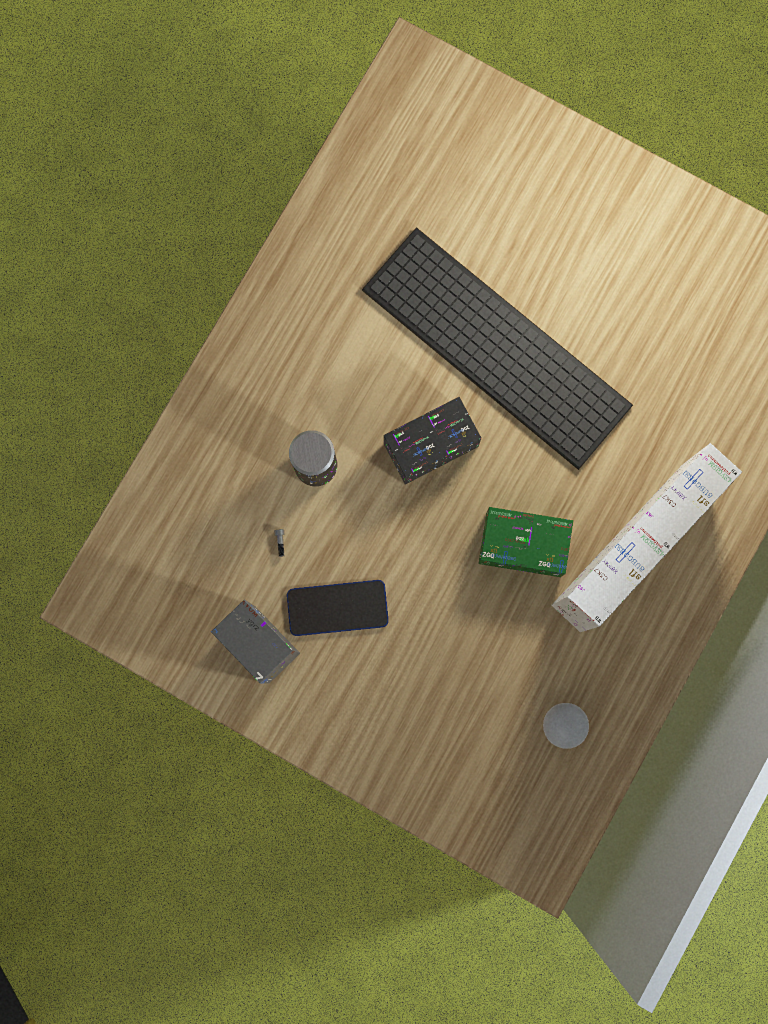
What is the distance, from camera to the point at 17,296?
306.3 cm

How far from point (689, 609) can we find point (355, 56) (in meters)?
1.611

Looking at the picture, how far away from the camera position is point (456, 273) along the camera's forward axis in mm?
2180

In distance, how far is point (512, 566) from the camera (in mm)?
2092

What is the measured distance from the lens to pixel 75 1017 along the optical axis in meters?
2.875

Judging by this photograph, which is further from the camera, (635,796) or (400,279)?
(635,796)

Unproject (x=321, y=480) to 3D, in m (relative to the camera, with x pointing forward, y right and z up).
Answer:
(2.104, -0.093, 0.047)

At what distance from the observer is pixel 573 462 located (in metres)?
2.146

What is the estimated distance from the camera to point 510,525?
82.09 inches

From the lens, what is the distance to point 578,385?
2.160 metres

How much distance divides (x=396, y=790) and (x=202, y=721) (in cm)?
93.6

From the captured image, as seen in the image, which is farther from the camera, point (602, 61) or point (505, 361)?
point (602, 61)

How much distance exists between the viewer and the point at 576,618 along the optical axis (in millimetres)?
2039

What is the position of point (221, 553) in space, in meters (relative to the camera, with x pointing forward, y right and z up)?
(2.146, -0.246, -0.063)

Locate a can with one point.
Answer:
(313, 458)

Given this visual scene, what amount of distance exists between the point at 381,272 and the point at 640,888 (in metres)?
0.990

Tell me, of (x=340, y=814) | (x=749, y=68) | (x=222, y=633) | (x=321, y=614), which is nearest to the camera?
(x=222, y=633)

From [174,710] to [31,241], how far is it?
106.3 cm
